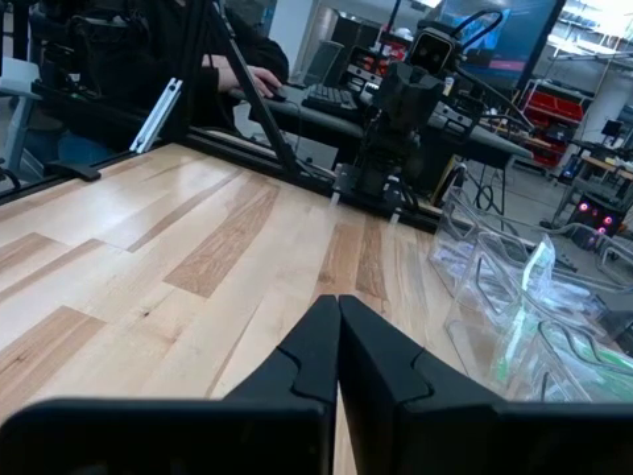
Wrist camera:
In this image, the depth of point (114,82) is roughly 29.3 in.
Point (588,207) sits 187.4 in from the camera.
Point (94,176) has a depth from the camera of 20.4 in.
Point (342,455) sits 10.9 in from the camera.
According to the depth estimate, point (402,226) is 28.9 in from the camera.
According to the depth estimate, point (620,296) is 21.8 in from the camera.
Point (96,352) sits 11.2 in from the camera.
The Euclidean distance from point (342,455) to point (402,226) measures 19.7 in.
